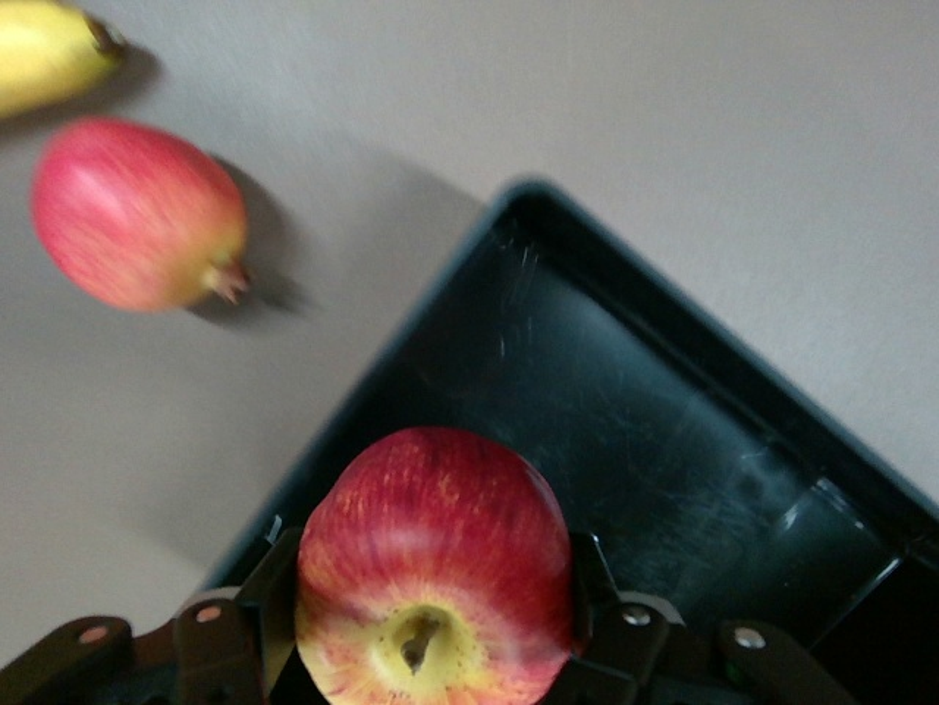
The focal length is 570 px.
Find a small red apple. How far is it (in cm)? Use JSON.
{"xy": [435, 561], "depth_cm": 12.1}
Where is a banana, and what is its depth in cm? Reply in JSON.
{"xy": [60, 52], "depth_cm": 23.4}
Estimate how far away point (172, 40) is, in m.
0.262
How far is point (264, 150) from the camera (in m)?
0.272
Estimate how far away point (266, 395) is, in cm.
29.9
